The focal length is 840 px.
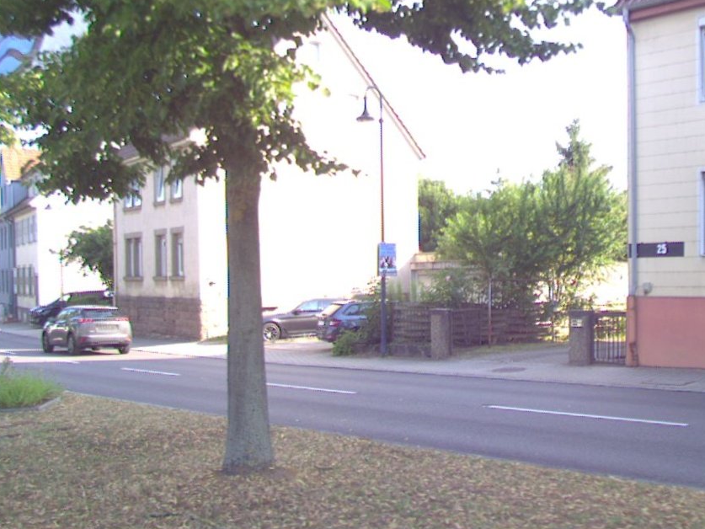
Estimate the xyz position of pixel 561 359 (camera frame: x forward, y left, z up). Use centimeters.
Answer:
(1941, -496, -218)

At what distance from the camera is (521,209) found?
2378 cm

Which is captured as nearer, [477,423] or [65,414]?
[477,423]

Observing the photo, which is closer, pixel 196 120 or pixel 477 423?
pixel 196 120

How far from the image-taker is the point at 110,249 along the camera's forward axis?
42.8 metres

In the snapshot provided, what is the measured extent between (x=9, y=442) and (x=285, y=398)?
542 centimetres

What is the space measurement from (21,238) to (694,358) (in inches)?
1922

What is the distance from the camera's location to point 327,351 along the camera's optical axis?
25.3 m

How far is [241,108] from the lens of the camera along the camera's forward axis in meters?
4.82

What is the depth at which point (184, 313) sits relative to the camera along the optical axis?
103ft

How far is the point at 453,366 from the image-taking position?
19347 mm

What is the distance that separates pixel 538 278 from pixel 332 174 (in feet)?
64.9

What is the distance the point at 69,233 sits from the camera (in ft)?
169

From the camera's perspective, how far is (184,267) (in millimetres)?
31595

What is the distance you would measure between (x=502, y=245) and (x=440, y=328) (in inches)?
192

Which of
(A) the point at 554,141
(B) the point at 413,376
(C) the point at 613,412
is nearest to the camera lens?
(C) the point at 613,412

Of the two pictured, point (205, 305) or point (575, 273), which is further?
point (205, 305)

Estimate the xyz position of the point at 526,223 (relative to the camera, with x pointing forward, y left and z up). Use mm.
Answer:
(23113, -4880, 1107)

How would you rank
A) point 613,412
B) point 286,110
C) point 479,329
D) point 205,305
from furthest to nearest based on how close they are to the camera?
point 205,305, point 479,329, point 613,412, point 286,110

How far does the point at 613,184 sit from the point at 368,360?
9.56 m

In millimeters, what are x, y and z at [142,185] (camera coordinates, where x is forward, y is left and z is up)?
(8414, 1969, 723)

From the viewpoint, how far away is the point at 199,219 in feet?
100

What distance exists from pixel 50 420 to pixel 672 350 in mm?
11092
